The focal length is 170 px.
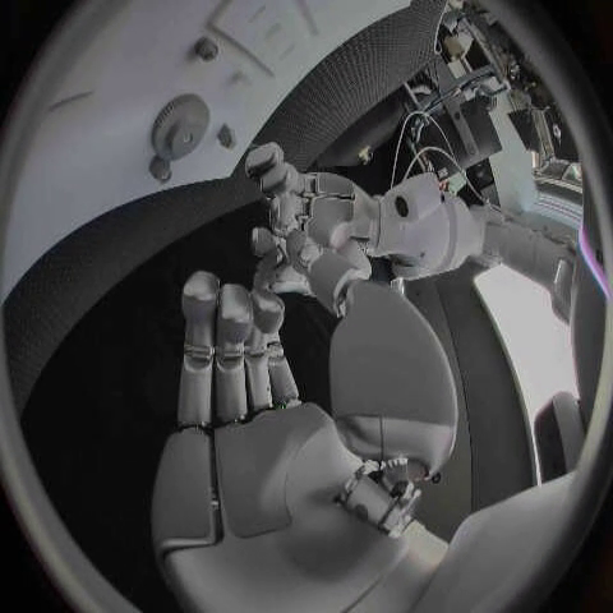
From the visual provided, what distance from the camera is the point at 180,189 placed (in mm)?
192

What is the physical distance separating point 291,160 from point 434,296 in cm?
224.5

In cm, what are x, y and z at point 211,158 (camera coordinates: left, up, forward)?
(12.8, 16.7, 19.0)

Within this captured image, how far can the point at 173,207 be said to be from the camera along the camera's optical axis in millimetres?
207

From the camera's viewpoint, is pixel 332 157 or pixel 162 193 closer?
pixel 162 193

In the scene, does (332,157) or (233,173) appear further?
(332,157)

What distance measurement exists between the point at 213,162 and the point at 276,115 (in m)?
0.119

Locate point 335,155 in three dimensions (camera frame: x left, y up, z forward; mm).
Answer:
(-256, 918, 1102)

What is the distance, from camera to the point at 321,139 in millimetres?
433

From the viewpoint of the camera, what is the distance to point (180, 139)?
105 millimetres

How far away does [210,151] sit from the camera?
17.5cm

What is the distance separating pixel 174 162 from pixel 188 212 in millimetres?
129

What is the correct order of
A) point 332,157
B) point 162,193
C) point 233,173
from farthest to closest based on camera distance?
point 332,157 → point 233,173 → point 162,193

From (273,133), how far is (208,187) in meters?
0.143

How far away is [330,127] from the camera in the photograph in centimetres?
38.2

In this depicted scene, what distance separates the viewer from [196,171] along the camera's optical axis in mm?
186

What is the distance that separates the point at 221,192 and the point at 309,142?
27.6cm

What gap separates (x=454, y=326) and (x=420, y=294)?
64.9cm

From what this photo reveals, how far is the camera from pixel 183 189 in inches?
7.77

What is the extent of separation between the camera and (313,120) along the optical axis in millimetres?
303

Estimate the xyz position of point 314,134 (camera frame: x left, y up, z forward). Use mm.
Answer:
(-36, 367, 373)

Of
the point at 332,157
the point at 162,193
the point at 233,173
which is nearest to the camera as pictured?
the point at 162,193
